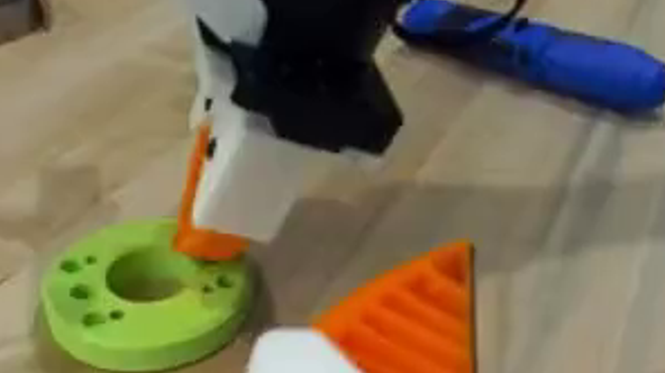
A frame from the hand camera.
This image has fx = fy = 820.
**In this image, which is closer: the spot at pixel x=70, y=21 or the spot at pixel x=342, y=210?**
The spot at pixel x=342, y=210.

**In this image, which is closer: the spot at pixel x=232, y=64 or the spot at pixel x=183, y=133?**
The spot at pixel x=232, y=64.

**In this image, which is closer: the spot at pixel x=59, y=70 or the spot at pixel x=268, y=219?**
The spot at pixel x=268, y=219.

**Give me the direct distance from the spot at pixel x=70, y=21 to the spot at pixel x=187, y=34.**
Around 0.082 m.

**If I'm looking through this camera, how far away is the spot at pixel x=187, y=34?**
Around 0.635 m.

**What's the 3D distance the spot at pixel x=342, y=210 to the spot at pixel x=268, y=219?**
Around 0.134 m.

